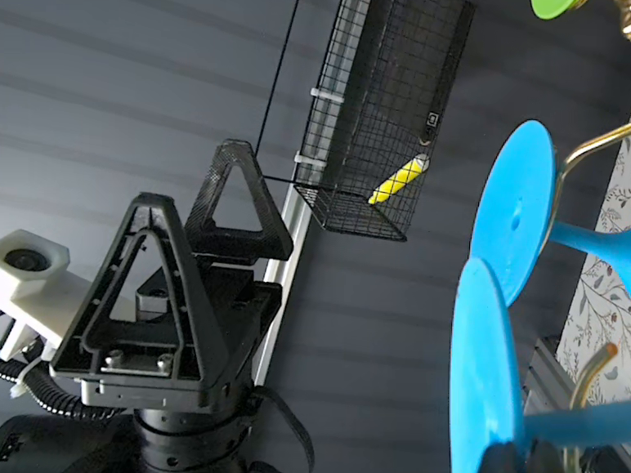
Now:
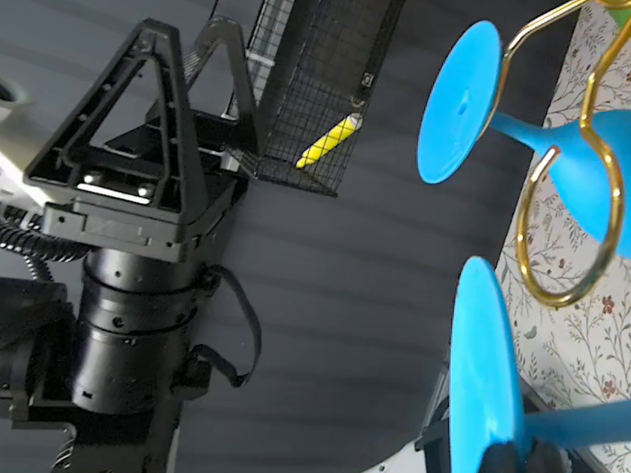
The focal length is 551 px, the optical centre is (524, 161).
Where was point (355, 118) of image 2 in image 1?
[422, 160]
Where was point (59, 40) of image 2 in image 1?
[145, 92]
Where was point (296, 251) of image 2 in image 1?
[373, 281]
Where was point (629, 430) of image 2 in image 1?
on the gripper
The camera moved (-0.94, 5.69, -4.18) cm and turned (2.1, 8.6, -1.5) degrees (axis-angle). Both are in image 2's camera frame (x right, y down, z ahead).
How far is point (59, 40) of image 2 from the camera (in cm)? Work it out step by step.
Same point in image 1: (145, 92)
Lens distortion: small, but non-square pixels can throw off triangulation
Depth ≈ 56.7 cm
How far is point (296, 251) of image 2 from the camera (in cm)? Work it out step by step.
Same point in image 1: (373, 281)
Lens distortion: small, but non-square pixels can throw off triangulation
Depth ≈ 71.3 cm
